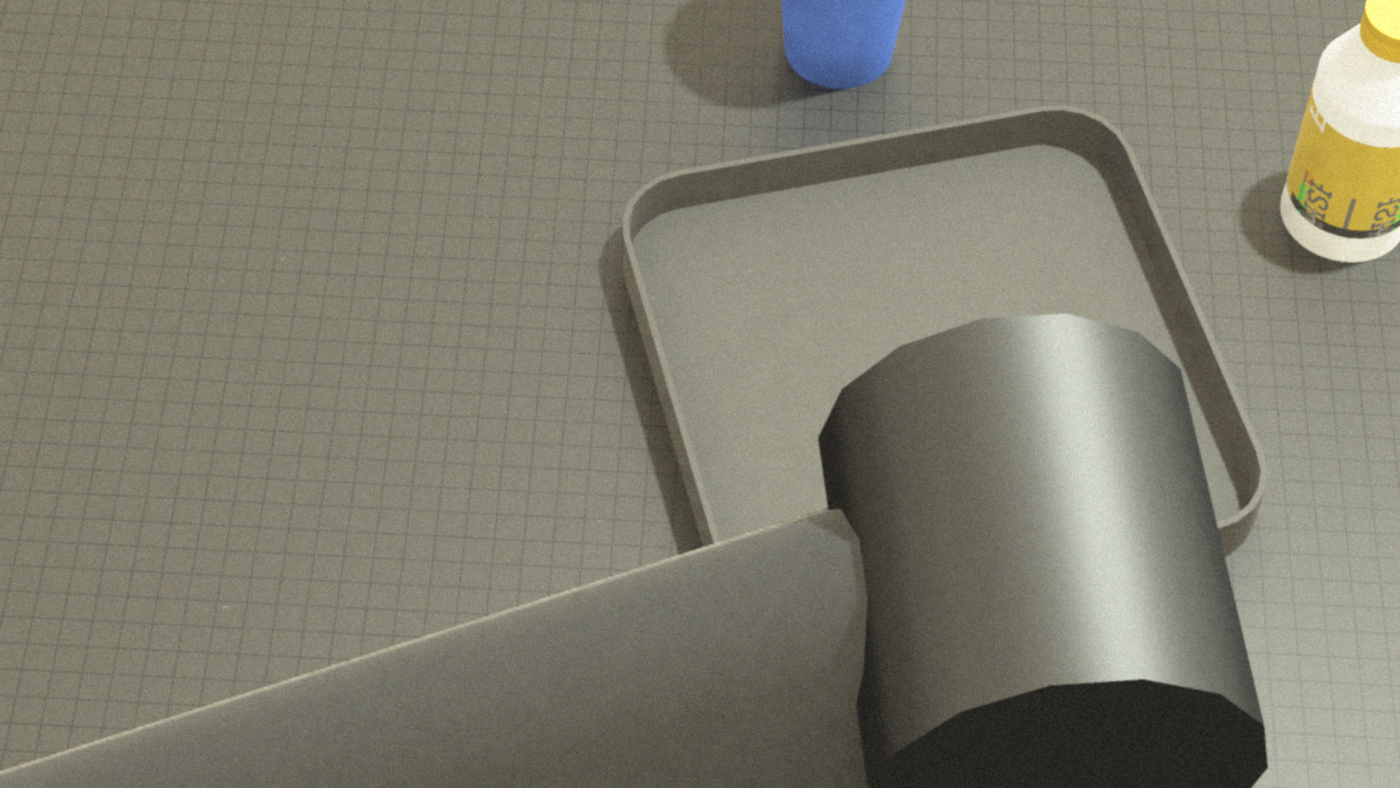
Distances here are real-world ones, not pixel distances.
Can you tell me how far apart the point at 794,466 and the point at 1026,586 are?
2.399 ft

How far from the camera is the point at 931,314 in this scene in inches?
46.64

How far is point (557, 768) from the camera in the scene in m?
0.444

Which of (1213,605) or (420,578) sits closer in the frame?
(1213,605)

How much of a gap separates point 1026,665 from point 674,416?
73.2 cm

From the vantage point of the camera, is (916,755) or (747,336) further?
(747,336)

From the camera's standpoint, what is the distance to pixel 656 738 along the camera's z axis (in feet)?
1.439

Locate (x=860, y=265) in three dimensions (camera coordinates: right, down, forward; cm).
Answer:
(6.6, -5.3, 119.9)

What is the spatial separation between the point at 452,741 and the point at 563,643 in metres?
0.023

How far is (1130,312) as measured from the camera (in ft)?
3.895

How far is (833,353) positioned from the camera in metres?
1.172

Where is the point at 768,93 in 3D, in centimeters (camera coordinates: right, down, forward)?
(2.9, -12.9, 125.7)

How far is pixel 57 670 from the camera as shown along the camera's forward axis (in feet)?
3.557

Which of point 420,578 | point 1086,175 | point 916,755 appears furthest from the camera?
point 1086,175

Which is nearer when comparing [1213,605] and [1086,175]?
[1213,605]

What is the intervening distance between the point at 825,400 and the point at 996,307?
0.279 feet

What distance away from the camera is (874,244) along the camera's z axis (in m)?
1.205

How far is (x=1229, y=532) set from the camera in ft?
3.633

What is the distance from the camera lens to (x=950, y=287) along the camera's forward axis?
3.914 feet

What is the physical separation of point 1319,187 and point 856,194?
189 millimetres

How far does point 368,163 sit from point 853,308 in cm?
21.5

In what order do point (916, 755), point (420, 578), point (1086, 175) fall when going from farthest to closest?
1. point (1086, 175)
2. point (420, 578)
3. point (916, 755)

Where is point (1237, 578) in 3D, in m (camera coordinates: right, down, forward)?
(0.205, 0.070, 1.117)
